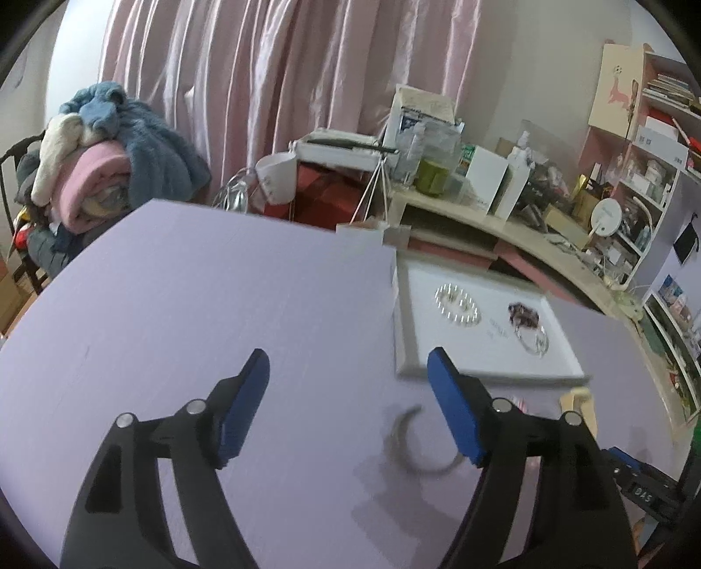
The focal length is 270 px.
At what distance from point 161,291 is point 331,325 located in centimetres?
20.2

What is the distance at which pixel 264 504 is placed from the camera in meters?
0.134

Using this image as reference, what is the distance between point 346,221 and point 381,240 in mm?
116

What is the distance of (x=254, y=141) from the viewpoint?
853mm

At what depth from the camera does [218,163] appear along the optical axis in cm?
91.9

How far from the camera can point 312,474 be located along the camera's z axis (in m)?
0.160

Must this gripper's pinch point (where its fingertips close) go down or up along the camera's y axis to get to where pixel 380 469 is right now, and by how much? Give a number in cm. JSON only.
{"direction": "down", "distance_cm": 10.6}

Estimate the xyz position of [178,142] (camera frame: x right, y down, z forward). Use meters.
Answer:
(-0.664, -0.556, 0.775)

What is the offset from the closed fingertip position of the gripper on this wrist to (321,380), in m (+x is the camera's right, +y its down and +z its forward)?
(-0.025, 0.048, 0.094)

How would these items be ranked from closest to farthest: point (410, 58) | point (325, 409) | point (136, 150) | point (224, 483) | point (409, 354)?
point (224, 483) < point (325, 409) < point (409, 354) < point (136, 150) < point (410, 58)

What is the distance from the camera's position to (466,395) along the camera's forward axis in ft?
0.261

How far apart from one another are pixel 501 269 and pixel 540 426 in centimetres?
89.8

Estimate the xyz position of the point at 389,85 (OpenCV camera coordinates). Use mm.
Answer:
(147, -738, 782)

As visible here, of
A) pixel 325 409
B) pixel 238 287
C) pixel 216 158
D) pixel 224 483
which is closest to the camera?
pixel 224 483

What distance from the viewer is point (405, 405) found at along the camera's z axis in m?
0.220

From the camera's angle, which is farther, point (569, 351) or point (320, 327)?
point (569, 351)

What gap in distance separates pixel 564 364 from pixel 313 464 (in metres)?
0.364

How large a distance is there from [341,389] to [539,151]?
1.200m

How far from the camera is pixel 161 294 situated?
0.827 ft

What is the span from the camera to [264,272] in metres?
0.318

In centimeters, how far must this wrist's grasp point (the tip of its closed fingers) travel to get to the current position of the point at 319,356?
12.0

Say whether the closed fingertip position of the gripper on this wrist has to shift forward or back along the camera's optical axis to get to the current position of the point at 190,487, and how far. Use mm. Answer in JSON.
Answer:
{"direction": "back", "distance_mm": 90}

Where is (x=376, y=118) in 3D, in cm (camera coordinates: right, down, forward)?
(9.7, -62.1, 85.5)

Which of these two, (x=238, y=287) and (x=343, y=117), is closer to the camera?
(x=238, y=287)

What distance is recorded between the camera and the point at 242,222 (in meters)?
0.395

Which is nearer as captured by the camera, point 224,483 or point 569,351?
point 224,483

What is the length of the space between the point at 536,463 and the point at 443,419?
121 mm
